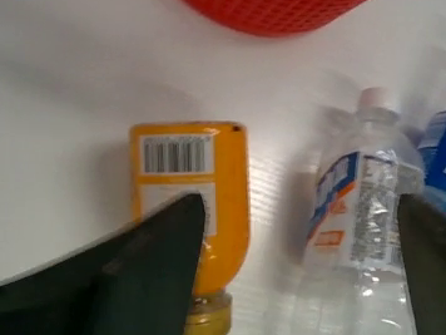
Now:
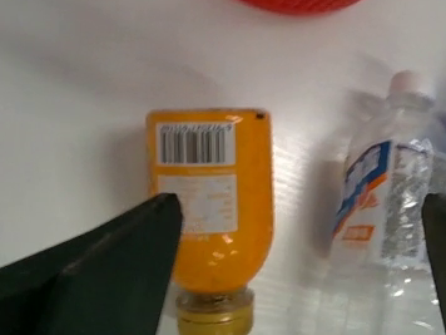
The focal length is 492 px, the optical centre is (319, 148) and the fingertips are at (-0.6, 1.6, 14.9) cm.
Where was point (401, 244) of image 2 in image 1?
[369, 247]
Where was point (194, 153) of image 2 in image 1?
[176, 163]
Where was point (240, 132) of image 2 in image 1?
[218, 143]
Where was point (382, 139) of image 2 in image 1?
[351, 151]
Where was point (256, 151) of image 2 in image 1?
[233, 161]
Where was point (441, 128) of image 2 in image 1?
[407, 141]
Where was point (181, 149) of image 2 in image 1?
[163, 160]
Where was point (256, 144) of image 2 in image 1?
[233, 155]
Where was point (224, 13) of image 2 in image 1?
[202, 34]
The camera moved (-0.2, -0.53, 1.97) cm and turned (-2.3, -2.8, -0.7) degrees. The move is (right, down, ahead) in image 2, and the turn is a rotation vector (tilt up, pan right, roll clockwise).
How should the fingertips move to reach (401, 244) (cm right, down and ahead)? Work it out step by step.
Match in image 1: (369, 247)
Lens distortion: small
With the camera's turn undone = (369, 247) rotated by (2.3, 2.8, 0.7) degrees = (392, 228)
Shift in y = 228 - 244 = -16 px
Pixels from centre = 228 - 148 = 80 px
Depth = (focal length * move down - pixels from centre * move ahead) / shift = (492 * (-0.53) - 80 * 1.97) / (-16) = (-260.76 - 157.6) / (-16) = -418.36 / (-16) = 26.1 cm
Right of the camera = (x - centre x) * depth / focal length = (401 - 319) * 26.1 / 492 = 4.4 cm
Down from the camera = (y - centre y) * depth / focal length = (244 - 148) * 26.1 / 492 = 5.1 cm
From the fingertips = (right, down, depth) - fingertips = (4.4, 5.1, 26.1) - (-0.6, 1.6, 14.9) = (5.0, 3.5, 11.2) cm
Is that point where the fingertips would close? no
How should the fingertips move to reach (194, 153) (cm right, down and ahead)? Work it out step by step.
Match in image 1: (176, 163)
Lens distortion: small
With the camera's turn undone = (176, 163) rotated by (2.3, 2.8, 0.7) degrees = (202, 142)
Shift in y = 142 - 153 = -11 px
Pixels from centre = 142 - 148 = -6 px
Depth = (focal length * move down - pixels from centre * move ahead) / shift = (492 * (-0.53) - (-6) * 1.97) / (-11) = (-260.76 - (-11.82)) / (-11) = -248.94 / (-11) = 22.6 cm
Right of the camera = (x - centre x) * depth / focal length = (194 - 319) * 22.6 / 492 = -5.7 cm
Down from the camera = (y - centre y) * depth / focal length = (153 - 148) * 22.6 / 492 = 0.2 cm
From the fingertips = (right, down, depth) - fingertips = (-5.7, 0.2, 22.6) - (-0.6, 1.6, 14.9) = (-5.1, -1.4, 7.7) cm
Is that point where the fingertips would close? no
